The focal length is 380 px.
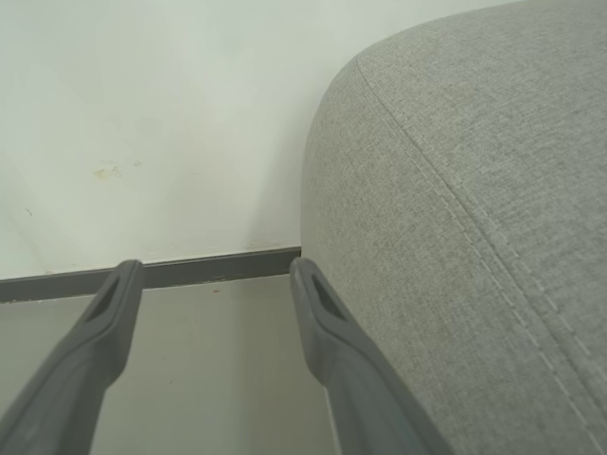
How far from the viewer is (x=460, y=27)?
25.9 cm

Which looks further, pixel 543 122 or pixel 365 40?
pixel 365 40

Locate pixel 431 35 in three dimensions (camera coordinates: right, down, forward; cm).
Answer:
(7.9, -12.0, 26.3)

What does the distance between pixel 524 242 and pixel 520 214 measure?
0.01 metres

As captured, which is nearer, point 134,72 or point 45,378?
point 45,378

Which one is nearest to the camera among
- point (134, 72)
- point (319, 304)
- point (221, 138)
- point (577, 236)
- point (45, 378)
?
point (45, 378)

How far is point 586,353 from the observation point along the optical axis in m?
0.10

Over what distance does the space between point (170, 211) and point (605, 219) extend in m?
0.43

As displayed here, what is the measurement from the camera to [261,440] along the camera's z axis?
0.38m

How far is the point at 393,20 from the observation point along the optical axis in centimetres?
36.6

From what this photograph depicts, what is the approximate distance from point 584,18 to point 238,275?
0.44 m

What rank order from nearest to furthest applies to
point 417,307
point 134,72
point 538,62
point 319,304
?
point 319,304 → point 417,307 → point 538,62 → point 134,72

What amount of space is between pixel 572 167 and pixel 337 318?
0.329 ft

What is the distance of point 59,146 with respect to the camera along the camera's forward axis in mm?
393

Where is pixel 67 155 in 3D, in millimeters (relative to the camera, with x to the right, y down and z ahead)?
(-271, -86, 401)

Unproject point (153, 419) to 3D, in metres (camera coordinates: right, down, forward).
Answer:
(-0.170, 0.222, 0.393)

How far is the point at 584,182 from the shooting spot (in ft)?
0.43

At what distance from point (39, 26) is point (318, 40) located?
260mm

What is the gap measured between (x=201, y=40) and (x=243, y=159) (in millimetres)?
130

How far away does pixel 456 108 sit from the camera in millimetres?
190

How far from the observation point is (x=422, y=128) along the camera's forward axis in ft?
0.63

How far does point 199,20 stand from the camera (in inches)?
13.50

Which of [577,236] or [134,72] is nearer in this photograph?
[577,236]
